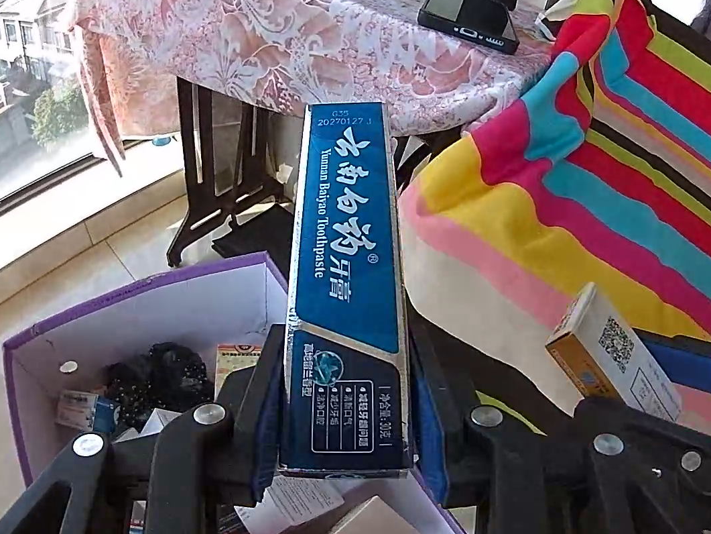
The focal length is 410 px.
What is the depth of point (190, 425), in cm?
7.0
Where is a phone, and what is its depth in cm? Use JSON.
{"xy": [470, 19], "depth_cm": 29.2}
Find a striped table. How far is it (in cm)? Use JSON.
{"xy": [654, 196], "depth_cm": 30.3}
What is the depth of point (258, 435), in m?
0.07
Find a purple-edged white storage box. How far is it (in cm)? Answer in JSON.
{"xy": [111, 324], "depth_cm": 29.5}
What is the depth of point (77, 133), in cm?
102.1
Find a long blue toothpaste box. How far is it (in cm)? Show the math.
Pixel: (346, 277)
Endpoints: (289, 290), (399, 288)
Size in pixels = √((399 - 289)² + (290 - 288)²) = 110 px
Actual size ≈ 2.8 cm
Distance from the camera = focal length × actual size / size in pixels = 410 × 2.8 / 110 = 10.4 cm
